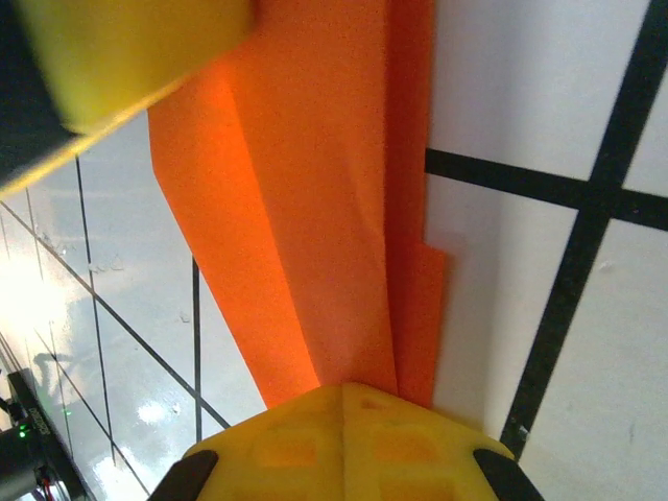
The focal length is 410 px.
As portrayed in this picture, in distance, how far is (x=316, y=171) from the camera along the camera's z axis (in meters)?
0.078

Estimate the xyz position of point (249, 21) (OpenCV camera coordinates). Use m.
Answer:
(-0.015, -0.043, 0.075)

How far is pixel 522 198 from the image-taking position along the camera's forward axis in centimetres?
6.0

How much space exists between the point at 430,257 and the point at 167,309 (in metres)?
0.114

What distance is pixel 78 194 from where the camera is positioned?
0.192 meters

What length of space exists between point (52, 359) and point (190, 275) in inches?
10.12

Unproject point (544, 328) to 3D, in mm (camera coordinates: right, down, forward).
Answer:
(32, 11, 62)

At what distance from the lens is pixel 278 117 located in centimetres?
7.9

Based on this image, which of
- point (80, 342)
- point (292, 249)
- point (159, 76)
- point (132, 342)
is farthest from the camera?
point (80, 342)

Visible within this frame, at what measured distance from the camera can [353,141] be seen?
0.071 m

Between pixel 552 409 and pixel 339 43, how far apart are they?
0.221 ft

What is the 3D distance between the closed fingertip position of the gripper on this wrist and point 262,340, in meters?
0.029

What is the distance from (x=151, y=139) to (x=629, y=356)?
0.407 feet

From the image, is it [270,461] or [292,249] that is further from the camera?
[292,249]

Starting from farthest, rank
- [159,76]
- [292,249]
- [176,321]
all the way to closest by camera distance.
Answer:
[176,321] > [292,249] > [159,76]

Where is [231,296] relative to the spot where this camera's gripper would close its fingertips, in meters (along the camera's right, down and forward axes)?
(-0.031, -0.023, 0.022)

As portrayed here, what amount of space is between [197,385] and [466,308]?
11.3 centimetres

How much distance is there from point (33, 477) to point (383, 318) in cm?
44.9

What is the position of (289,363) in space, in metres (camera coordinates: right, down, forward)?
(-0.011, 0.027, 0.102)

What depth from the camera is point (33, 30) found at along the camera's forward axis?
5.2cm

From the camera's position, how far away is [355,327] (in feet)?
0.268

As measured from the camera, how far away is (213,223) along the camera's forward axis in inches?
4.33

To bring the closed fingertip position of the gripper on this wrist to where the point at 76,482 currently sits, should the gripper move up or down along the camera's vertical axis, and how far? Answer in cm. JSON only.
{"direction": "down", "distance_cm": 15.7}

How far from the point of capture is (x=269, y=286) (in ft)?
0.327

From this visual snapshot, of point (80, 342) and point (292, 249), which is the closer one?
point (292, 249)

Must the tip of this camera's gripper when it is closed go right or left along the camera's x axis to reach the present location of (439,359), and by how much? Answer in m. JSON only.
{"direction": "right", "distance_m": 0.018}

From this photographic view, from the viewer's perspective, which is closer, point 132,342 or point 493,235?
point 493,235
